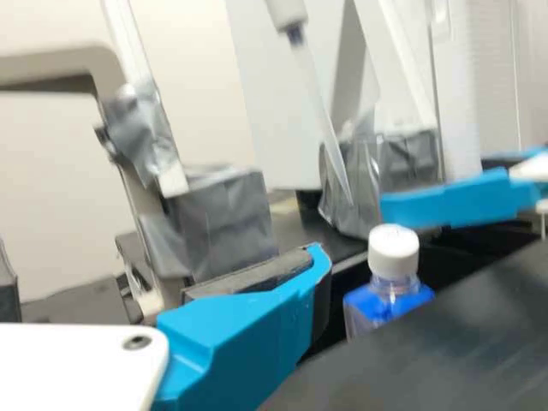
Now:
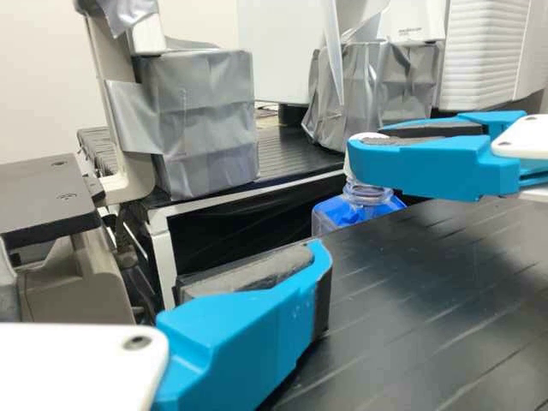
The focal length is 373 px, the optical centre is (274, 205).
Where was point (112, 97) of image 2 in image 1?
[145, 231]
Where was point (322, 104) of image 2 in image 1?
[334, 192]
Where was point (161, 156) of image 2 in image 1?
[191, 277]
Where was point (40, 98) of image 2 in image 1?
[80, 208]
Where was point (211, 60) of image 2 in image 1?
[227, 184]
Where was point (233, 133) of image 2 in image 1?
[253, 242]
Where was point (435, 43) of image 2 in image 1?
[429, 132]
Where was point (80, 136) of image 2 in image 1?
[118, 242]
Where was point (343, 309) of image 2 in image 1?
out of view
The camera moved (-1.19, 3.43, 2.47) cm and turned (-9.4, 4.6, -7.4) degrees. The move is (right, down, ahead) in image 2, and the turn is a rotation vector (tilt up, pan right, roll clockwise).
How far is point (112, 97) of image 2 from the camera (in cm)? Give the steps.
Same point in image 1: (145, 231)
Lens distortion: small
With the camera's turn undone = (145, 231) rotated by (9.4, -4.6, 7.4) degrees = (111, 150)
Parallax in y = 150 - 97 = 53 px
Pixels from centre = 150 - 205 = -55 px
Depth = (focal length * move down - pixels from centre * move ahead) / parallax = (373 * 3.43 - (-55) * 2.47) / 53 = (1279.39 - (-135.85)) / 53 = 1415.24 / 53 = 26.7 cm
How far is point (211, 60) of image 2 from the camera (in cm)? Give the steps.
Same point in image 1: (227, 184)
Lens distortion: small
With the camera's turn undone = (227, 184) rotated by (9.4, -4.6, 7.4) degrees = (202, 113)
Parallax in y = 113 - 60 = 53 px
Pixels from centre = 113 - 205 = -92 px
Depth = (focal length * move down - pixels from centre * move ahead) / parallax = (373 * 3.43 - (-92) * 2.47) / 53 = (1279.39 - (-227.24)) / 53 = 1506.63 / 53 = 28.4 cm
